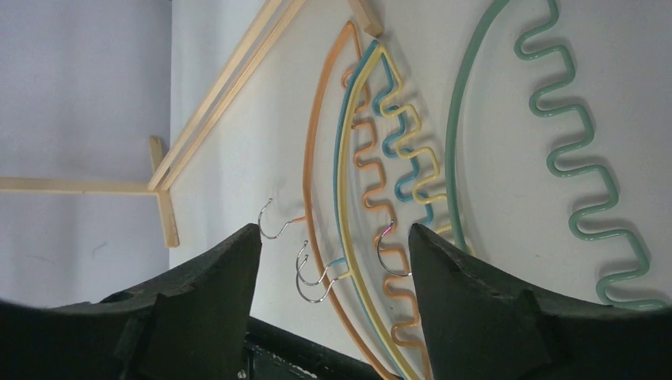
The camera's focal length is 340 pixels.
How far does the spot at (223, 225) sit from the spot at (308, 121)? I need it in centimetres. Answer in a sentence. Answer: It's about 26 centimeters.
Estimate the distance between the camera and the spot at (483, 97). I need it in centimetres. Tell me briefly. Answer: Close to 29 centimeters.
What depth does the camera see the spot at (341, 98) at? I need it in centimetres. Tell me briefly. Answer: Maybe 41 centimeters.
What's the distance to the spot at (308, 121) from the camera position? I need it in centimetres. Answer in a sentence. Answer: The depth is 45 centimeters.
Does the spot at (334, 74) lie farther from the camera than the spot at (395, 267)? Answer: yes
